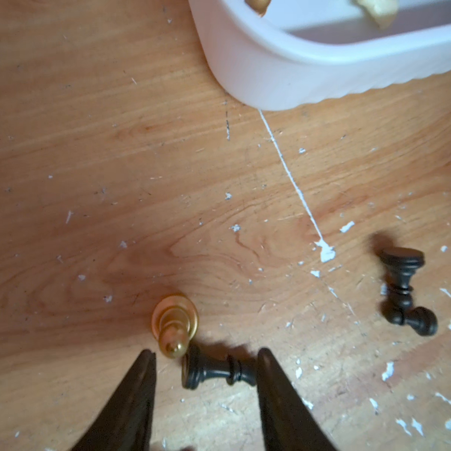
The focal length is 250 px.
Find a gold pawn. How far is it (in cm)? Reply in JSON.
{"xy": [174, 323], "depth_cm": 12.0}
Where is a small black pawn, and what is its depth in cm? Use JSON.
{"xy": [201, 367], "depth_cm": 12.7}
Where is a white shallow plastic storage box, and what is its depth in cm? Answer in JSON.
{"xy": [306, 53], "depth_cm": 9.2}
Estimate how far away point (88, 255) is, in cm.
13.8
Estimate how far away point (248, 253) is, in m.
0.149
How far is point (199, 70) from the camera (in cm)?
15.6
